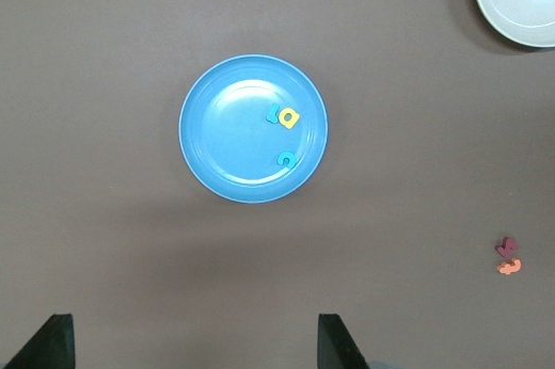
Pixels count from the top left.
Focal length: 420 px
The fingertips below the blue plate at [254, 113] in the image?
yes
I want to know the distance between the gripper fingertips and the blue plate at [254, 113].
424 mm
